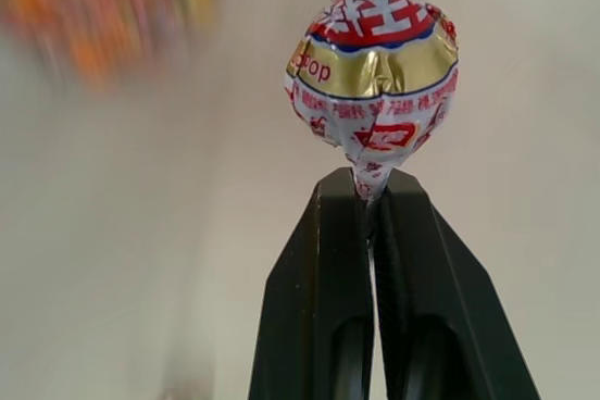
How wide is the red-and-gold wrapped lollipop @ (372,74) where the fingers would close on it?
Around 3.0 cm
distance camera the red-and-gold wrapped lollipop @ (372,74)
Around 7.1 cm
